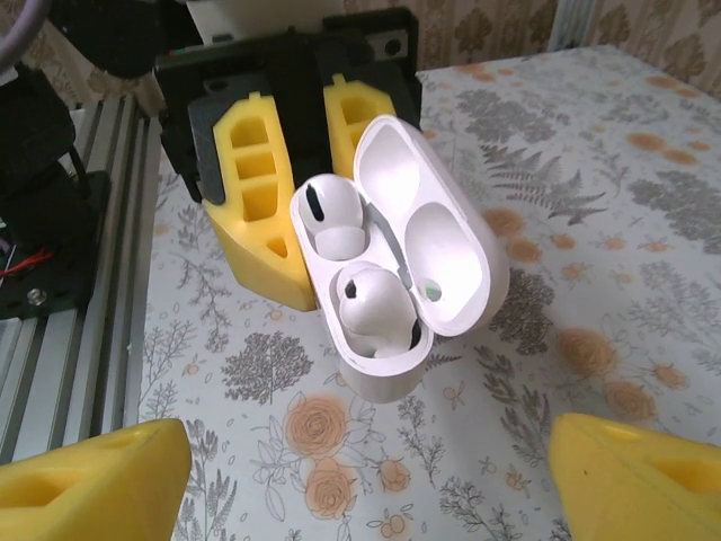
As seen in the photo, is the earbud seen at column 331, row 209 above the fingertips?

yes

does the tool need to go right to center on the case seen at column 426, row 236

yes

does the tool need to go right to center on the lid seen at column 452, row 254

yes

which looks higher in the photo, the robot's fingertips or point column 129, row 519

the robot's fingertips

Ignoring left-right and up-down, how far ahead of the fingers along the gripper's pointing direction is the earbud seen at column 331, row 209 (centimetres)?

approx. 3.1 centimetres

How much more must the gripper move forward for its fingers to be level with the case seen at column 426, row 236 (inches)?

approx. 0.8 inches

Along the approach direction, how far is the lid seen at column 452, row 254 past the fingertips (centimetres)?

approx. 1.4 centimetres

